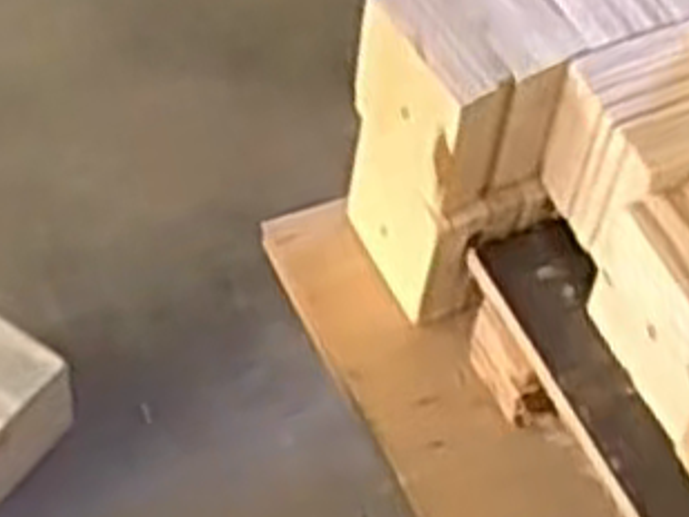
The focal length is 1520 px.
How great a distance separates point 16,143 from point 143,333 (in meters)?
0.21

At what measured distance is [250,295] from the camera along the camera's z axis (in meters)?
1.07

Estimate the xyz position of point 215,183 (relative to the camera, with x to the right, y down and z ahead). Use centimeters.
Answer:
(-9.6, -5.5, 113.7)

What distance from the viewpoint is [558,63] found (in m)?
0.78

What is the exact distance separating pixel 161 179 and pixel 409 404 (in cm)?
36.2

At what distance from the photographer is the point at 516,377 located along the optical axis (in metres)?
0.81

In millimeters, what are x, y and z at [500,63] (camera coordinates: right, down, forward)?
(77, -96, 771)

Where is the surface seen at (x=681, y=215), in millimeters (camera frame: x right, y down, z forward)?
(159, -20, 737)

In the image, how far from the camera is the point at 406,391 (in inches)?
33.67

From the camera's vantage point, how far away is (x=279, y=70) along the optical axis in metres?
1.20

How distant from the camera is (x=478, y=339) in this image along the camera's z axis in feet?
2.81

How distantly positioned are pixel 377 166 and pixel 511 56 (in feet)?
0.37

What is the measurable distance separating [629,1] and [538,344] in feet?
0.59

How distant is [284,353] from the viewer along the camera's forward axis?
1.04m

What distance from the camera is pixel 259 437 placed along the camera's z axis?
1009 mm

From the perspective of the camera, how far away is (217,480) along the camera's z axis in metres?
0.99
